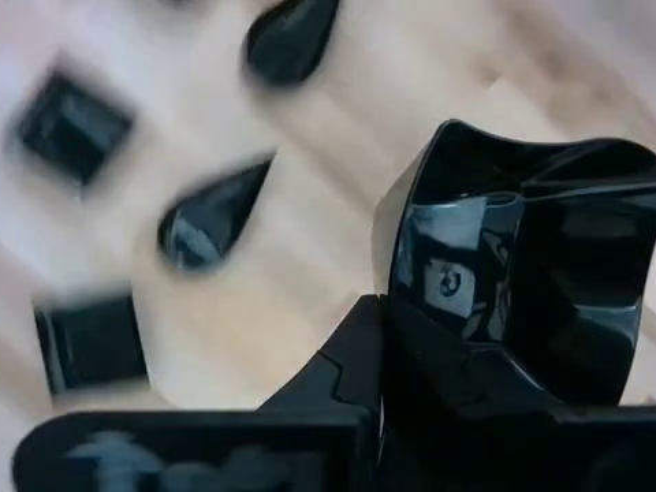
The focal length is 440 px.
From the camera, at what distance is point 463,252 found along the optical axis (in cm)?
14.7

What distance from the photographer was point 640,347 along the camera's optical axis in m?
0.294

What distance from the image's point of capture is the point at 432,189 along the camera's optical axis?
0.143 meters

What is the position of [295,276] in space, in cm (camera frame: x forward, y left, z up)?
(30.0, 2.1, -2.0)

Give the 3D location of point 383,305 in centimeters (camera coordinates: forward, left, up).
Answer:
(9.9, -1.2, -1.3)

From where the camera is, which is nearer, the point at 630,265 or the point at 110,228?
the point at 630,265

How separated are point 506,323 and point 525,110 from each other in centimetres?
20.1

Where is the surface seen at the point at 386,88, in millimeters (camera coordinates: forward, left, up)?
(297, -39, 106)

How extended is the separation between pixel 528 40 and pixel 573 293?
223 millimetres

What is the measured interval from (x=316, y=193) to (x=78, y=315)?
17.5cm

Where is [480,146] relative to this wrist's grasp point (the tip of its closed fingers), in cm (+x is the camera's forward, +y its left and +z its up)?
(3.2, -3.3, 4.9)

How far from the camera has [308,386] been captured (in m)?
0.064

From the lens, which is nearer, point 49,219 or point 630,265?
point 630,265

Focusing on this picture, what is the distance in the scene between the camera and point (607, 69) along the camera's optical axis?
0.293 metres

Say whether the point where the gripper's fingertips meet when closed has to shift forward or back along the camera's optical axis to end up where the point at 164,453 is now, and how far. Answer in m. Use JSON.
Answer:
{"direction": "back", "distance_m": 0.074}

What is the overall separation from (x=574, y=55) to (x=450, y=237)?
23.4 cm

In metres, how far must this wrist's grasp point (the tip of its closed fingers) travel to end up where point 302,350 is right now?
0.201

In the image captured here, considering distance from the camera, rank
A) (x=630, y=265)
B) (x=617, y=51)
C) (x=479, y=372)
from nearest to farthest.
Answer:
(x=479, y=372)
(x=630, y=265)
(x=617, y=51)

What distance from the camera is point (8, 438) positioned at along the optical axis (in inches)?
11.97

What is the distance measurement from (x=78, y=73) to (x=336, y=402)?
0.321m

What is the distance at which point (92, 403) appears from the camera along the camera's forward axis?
0.300 m

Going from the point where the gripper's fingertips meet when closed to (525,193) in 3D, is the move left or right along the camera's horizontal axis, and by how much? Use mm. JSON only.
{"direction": "right", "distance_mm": 51}

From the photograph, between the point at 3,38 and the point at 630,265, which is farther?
the point at 3,38

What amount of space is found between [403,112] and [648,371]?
0.244m

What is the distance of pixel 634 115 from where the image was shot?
0.293 meters

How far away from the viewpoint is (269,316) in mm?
300

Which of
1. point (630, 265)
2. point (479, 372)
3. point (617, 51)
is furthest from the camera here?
point (617, 51)
